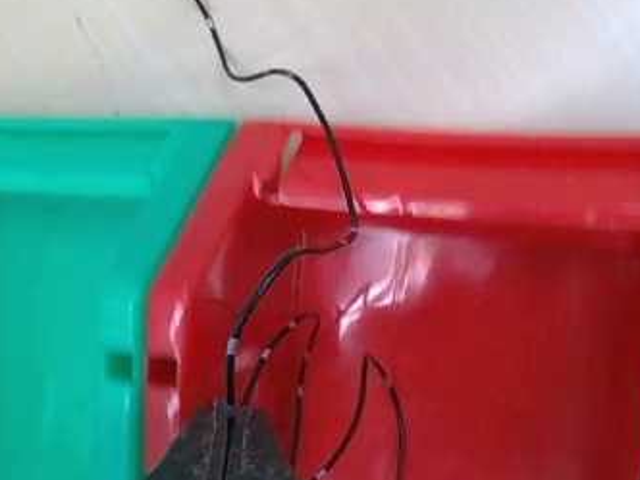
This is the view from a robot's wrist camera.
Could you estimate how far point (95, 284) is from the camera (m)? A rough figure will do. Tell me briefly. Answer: Close to 0.24 m.
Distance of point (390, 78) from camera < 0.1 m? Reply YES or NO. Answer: NO
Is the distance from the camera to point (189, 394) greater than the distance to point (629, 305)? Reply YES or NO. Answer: NO
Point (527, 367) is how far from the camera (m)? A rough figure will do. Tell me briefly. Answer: 0.21 m or so.
